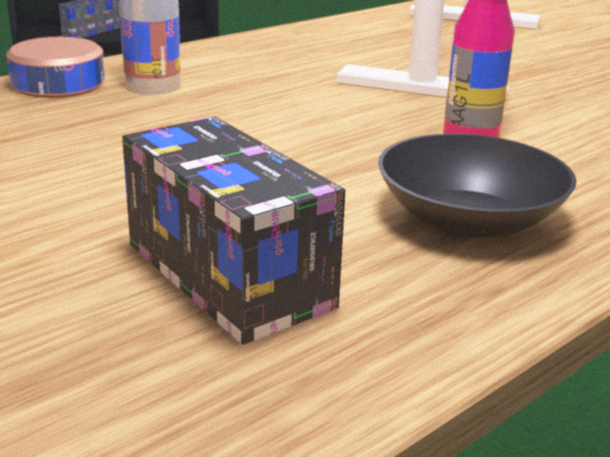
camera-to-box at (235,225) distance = 39.8 cm
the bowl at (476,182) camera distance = 59.5 cm
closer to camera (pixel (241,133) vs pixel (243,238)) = Pixel (243,238)
